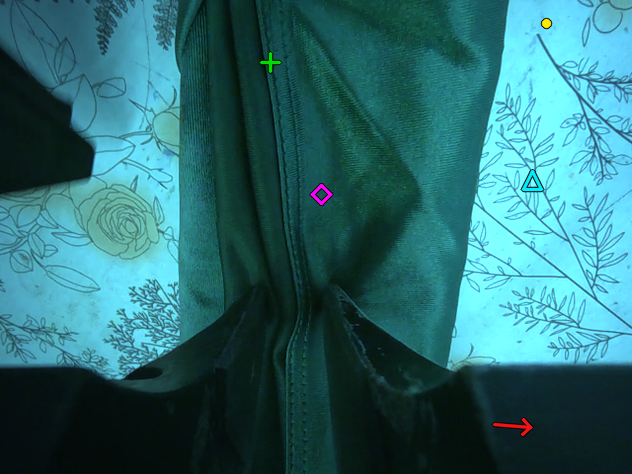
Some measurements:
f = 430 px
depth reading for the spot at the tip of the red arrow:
3.1 cm
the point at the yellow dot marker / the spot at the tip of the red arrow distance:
13.4 cm
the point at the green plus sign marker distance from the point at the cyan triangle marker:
9.3 cm
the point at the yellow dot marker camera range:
12.9 cm
